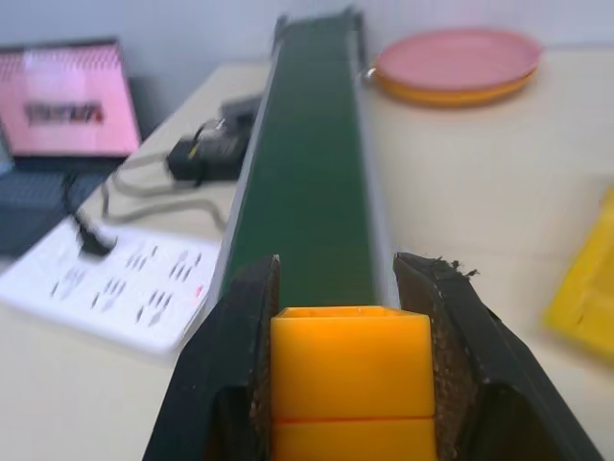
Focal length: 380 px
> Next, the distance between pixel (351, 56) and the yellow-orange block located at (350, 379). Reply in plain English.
A straight line from pixel (351, 56) to the yellow-orange block located at (350, 379) would be 0.458 m long.
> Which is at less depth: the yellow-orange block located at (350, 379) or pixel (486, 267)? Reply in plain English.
In the comparison between the yellow-orange block located at (350, 379) and pixel (486, 267), the closer to the camera is the yellow-orange block located at (350, 379).
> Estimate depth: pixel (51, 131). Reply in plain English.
In this image, the depth of pixel (51, 131) is roughly 0.827 m.
